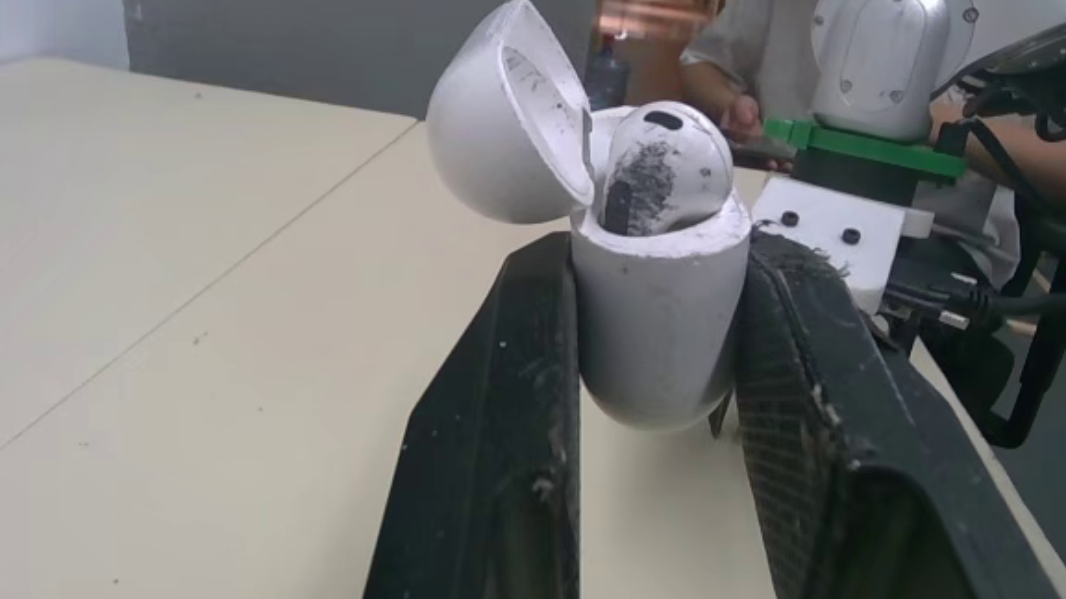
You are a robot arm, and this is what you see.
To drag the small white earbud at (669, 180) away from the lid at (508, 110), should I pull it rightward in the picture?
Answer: Yes.
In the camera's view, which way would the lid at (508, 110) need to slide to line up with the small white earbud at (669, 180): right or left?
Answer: Right.
